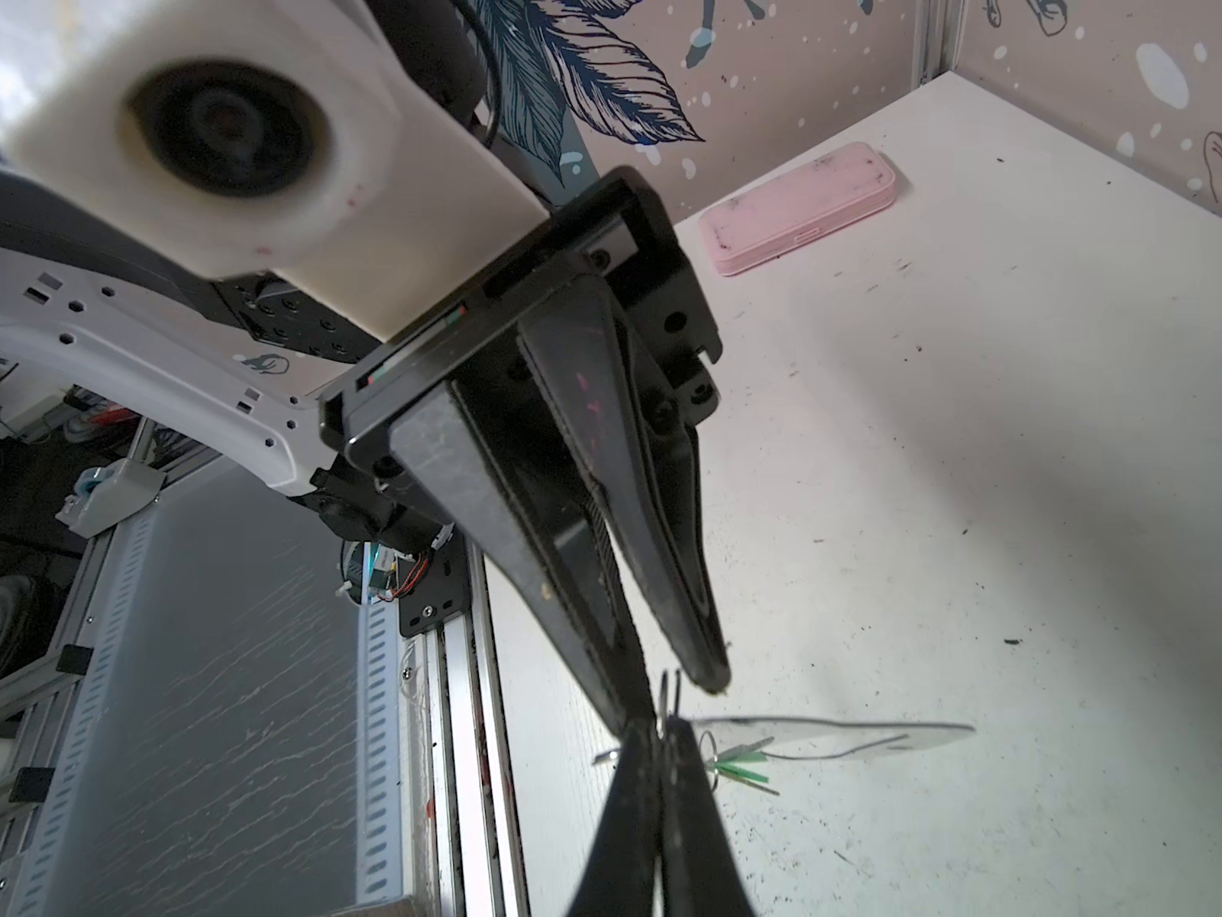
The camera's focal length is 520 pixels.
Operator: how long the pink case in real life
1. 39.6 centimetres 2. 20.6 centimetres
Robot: 2.
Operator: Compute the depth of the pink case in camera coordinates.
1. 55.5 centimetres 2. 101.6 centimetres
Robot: 1.
